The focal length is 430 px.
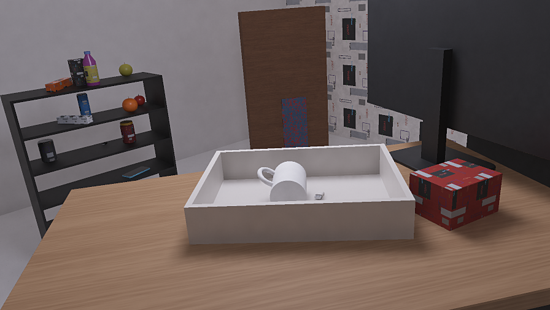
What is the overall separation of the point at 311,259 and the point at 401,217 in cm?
17.1

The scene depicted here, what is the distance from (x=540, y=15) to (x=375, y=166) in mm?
440

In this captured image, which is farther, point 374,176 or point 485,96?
point 374,176

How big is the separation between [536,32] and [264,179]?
564mm

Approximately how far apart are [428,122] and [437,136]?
44mm

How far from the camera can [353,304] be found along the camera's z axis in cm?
59.5

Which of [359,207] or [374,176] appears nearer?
[359,207]

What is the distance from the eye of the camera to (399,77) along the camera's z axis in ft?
3.716

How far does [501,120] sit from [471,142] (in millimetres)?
415

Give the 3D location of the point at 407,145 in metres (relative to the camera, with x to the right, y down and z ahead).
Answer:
(0.373, -0.027, 1.198)

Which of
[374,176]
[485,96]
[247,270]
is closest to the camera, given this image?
[247,270]

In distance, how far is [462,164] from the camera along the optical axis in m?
0.837

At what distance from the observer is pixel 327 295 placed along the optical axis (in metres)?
0.617

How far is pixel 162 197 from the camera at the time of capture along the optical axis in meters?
0.981

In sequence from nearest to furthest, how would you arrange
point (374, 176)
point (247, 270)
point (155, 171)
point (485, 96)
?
point (247, 270) < point (485, 96) < point (374, 176) < point (155, 171)

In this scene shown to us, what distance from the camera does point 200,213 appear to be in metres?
0.753

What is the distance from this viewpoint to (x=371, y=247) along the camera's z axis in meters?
0.726

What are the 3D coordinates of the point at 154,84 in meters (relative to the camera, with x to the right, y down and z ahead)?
(-0.694, -0.406, 2.459)

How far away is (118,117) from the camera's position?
227.5 cm

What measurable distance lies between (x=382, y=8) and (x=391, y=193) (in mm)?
547

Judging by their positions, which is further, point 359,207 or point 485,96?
point 485,96

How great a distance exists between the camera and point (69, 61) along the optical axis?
7.197 feet

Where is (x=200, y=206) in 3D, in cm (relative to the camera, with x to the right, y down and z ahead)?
(-13.2, 9.1, 75.1)
